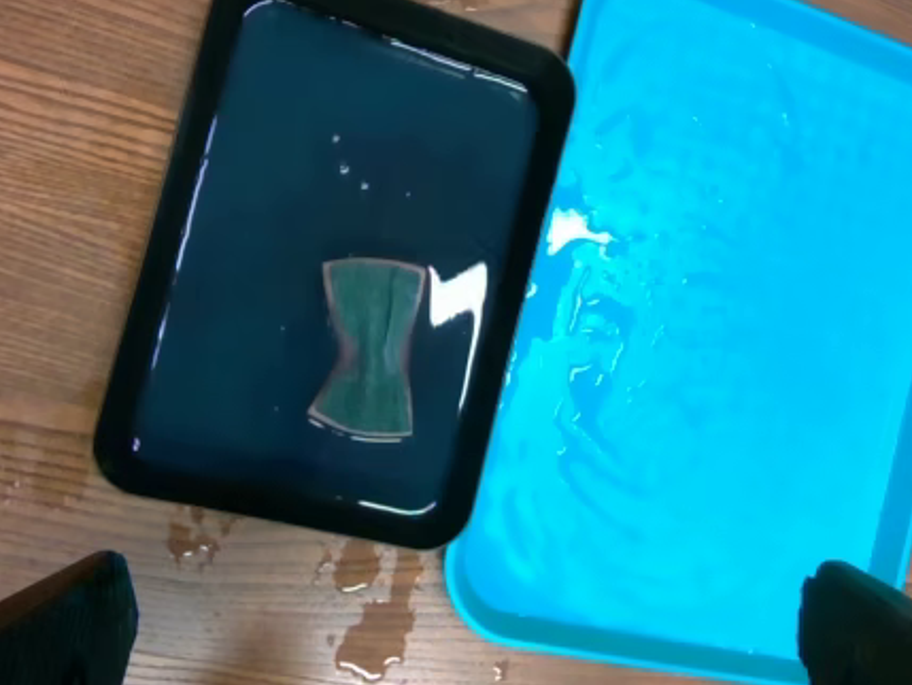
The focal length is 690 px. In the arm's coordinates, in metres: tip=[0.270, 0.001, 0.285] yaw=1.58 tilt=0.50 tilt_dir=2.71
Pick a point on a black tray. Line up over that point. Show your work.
Black tray: pixel (305, 383)
Where the gripper would land: (349, 405)
Gap right in the image ≈ -0.022 m
Gap up in the image ≈ 0.011 m
Image right, in the arm's axes = (cos(yaw), sin(yaw)) = (cos(1.58), sin(1.58)) = (-0.009, 1.000)
Image up, in the arm's axes = (-sin(yaw), cos(yaw)) = (-1.000, -0.009)
Move = gap right * image right + gap up * image up = -0.022 * (-0.009, 1.000) + 0.011 * (-1.000, -0.009) = (-0.011, -0.022) m
New position = tip + move = (0.270, 0.001) + (-0.011, -0.022) = (0.259, -0.021) m
Length of the move = sqrt((-0.011)^2 + (-0.022)^2) = 0.025 m
Lined up before the move (within 0.02 m)? 0.025 >= 0.02, so no
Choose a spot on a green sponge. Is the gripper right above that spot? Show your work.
Green sponge: pixel (375, 288)
Where the gripper would land: (349, 405)
Gap right in the image ≈ 0.014 m
Gap up in the image ≈ 0.062 m
Image right, in the arm's axes = (cos(yaw), sin(yaw)) = (cos(1.58), sin(1.58)) = (-0.009, 1.000)
Image up, in the arm's axes = (-sin(yaw), cos(yaw)) = (-1.000, -0.009)
Move = gap right * image right + gap up * image up = 0.014 * (-0.009, 1.000) + 0.062 * (-1.000, -0.009) = (-0.062, 0.013) m
New position = tip + move = (0.270, 0.001) + (-0.062, 0.013) = (0.208, 0.014) m
Length of the move = sqrt((-0.062)^2 + 0.013^2) = 0.063 m
Lined up (within 0.02 m)? 0.063 >= 0.02, so no
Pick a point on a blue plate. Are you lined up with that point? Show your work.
Blue plate: pixel (757, 258)
Where the gripper would land: (349, 405)
Gap right in the image ≈ 0.253 m
Gap up in the image ≈ 0.087 m
Image right, in the arm's axes = (cos(yaw), sin(yaw)) = (cos(1.58), sin(1.58)) = (-0.009, 1.000)
Image up, in the arm's axes = (-sin(yaw), cos(yaw)) = (-1.000, -0.009)
Move = gap right * image right + gap up * image up = 0.253 * (-0.009, 1.000) + 0.087 * (-1.000, -0.009) = (-0.089, 0.252) m
New position = tip + move = (0.270, 0.001) + (-0.089, 0.252) = (0.181, 0.253) m
Length of the move = sqrt((-0.089)^2 + 0.252^2) = 0.267 m
Lined up (within 0.02 m)? 0.267 >= 0.02, so no
